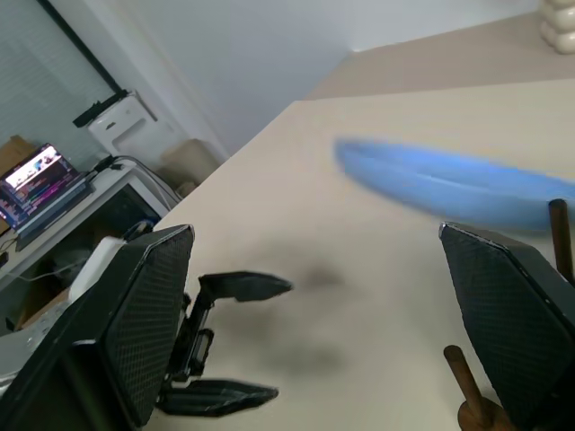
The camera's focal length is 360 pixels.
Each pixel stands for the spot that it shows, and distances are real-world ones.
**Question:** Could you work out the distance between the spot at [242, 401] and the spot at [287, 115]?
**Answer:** 64.2 cm

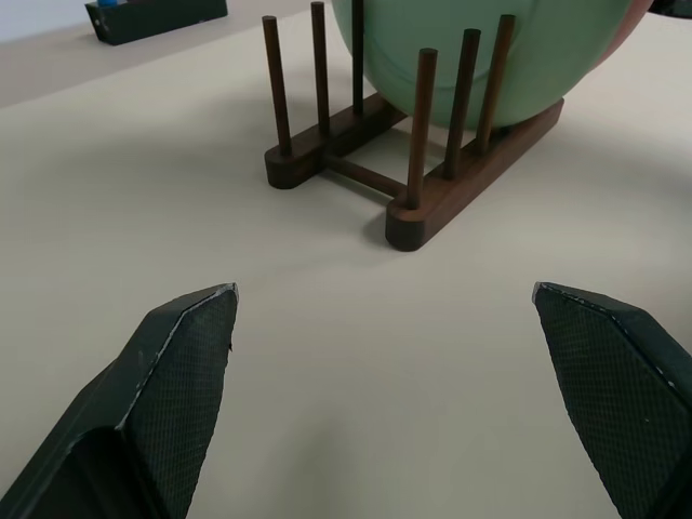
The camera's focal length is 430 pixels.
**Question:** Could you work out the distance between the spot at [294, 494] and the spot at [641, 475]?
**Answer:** 9.0 cm

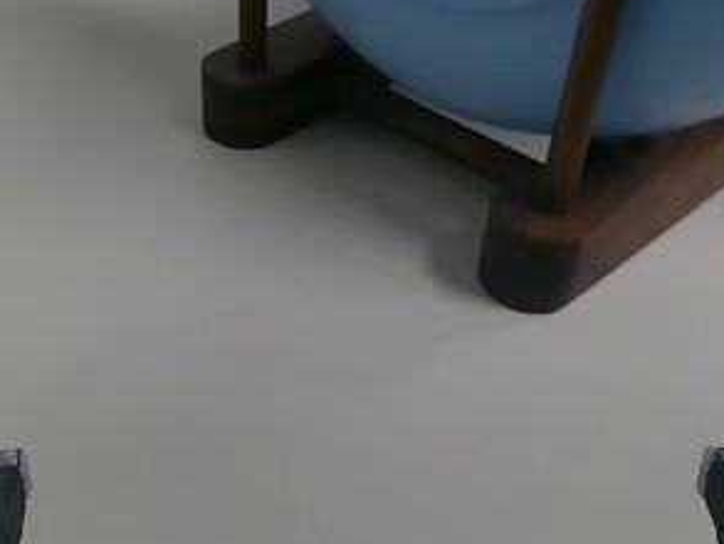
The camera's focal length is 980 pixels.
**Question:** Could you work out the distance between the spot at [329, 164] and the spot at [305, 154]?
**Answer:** 0.9 cm

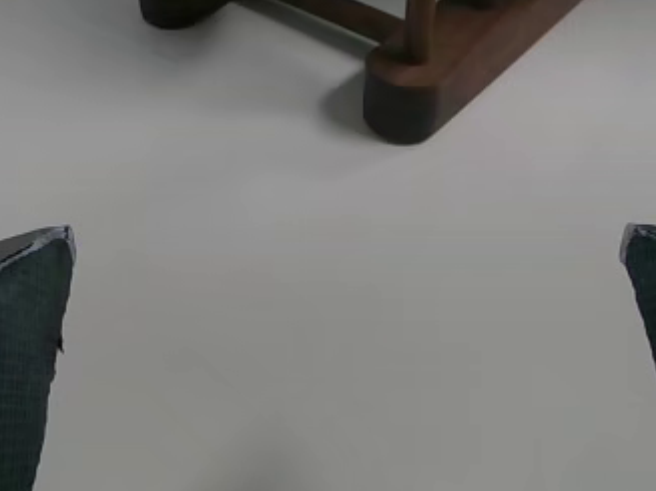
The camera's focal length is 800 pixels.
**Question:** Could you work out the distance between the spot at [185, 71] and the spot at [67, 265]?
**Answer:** 15.2 cm

